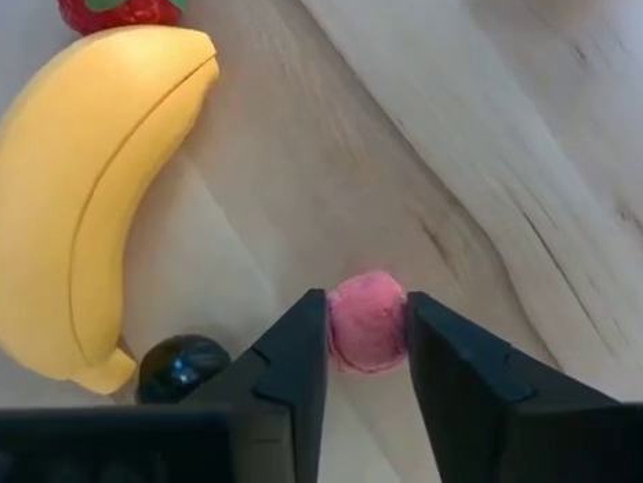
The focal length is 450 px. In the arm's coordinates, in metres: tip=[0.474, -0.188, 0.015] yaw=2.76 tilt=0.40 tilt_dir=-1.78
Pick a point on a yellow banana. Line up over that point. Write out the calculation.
Yellow banana: at (76, 206)
Going straight down, the gripper lands at: (378, 308)
Offset right in the image ≈ -0.067 m
Offset up in the image ≈ 0.025 m
Image right, in the arm's axes = (cos(yaw), sin(yaw)) = (cos(2.76), sin(2.76)) = (-0.928, 0.372)
Image up, in the arm's axes = (-sin(yaw), cos(yaw)) = (-0.372, -0.928)
Move = offset right · image right + offset up · image up = -0.067 · (-0.928, 0.372) + 0.025 · (-0.372, -0.928) = (0.053, -0.048) m
New position = tip + move = (0.474, -0.188) + (0.053, -0.048) = (0.527, -0.236) m
Distance to move = √(0.053² + (-0.048)²) = 0.072 m
Lined up before moving (within 0.02 m)? 0.072 ≥ 0.02, so no
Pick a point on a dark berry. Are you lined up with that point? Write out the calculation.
Dark berry: at (178, 369)
Going straight down, the gripper lands at: (378, 308)
Offset right in the image ≈ -0.048 m
Offset up in the image ≈ -0.014 m
Image right, in the arm's axes = (cos(yaw), sin(yaw)) = (cos(2.76), sin(2.76)) = (-0.928, 0.372)
Image up, in the arm's axes = (-sin(yaw), cos(yaw)) = (-0.372, -0.928)
Move = offset right · image right + offset up · image up = -0.048 · (-0.928, 0.372) + (-0.014) · (-0.372, -0.928) = (0.050, -0.005) m
New position = tip + move = (0.474, -0.188) + (0.050, -0.005) = (0.524, -0.193) m
Distance to move = √(0.050² + (-0.005)²) = 0.050 m
Lined up (within 0.02 m)? 0.050 ≥ 0.02, so no
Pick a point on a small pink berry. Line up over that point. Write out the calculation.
Small pink berry: at (366, 322)
Going straight down, the gripper lands at: (378, 308)
Offset right in the image ≈ -0.003 m
Offset up in the image ≈ -0.003 m
Image right, in the arm's axes = (cos(yaw), sin(yaw)) = (cos(2.76), sin(2.76)) = (-0.928, 0.372)
Image up, in the arm's axes = (-sin(yaw), cos(yaw)) = (-0.372, -0.928)
Move = offset right · image right + offset up · image up = -0.003 · (-0.928, 0.372) + (-0.003) · (-0.372, -0.928) = (0.004, 0.002) m
New position = tip + move = (0.474, -0.188) + (0.004, 0.002) = (0.478, -0.186) m
Distance to move = √(0.004² + 0.002²) = 0.004 m
Lined up before moving (within 0.02 m)? 0.004 < 0.02, so yes
